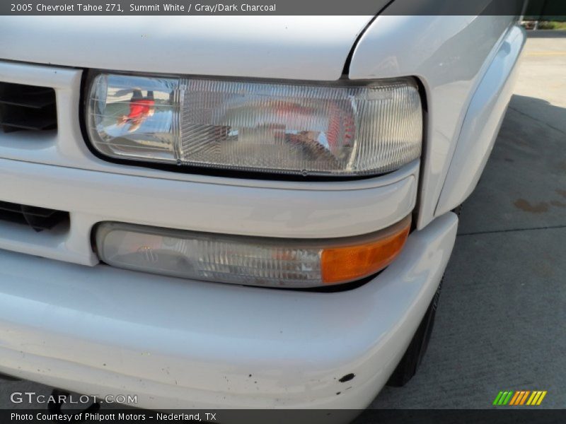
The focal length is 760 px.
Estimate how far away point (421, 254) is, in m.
1.14
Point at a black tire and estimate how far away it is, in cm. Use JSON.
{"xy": [415, 346], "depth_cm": 136.5}
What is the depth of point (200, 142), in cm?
101.5
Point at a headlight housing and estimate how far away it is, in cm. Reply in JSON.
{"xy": [256, 123], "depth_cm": 100.8}
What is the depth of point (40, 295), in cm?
107.8
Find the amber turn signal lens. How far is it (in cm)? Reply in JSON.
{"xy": [364, 256], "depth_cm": 106.1}
